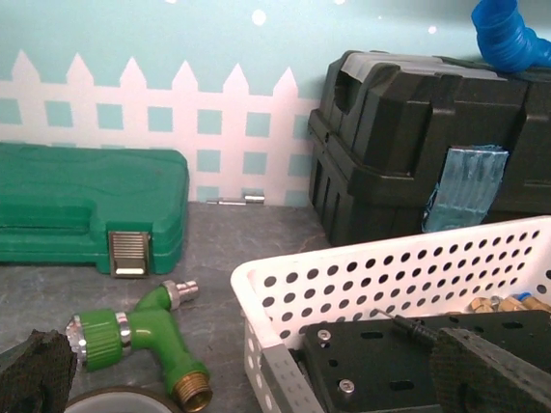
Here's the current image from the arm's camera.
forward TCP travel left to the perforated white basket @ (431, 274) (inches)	7
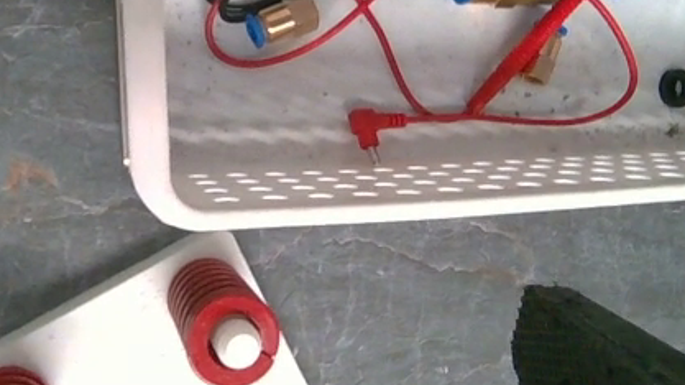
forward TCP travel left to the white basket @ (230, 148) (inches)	6
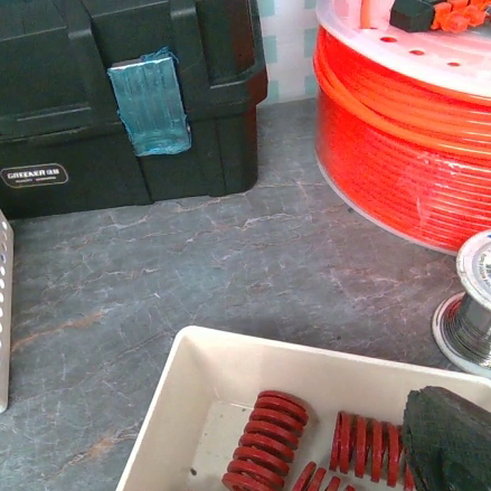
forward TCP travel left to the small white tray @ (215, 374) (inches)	5
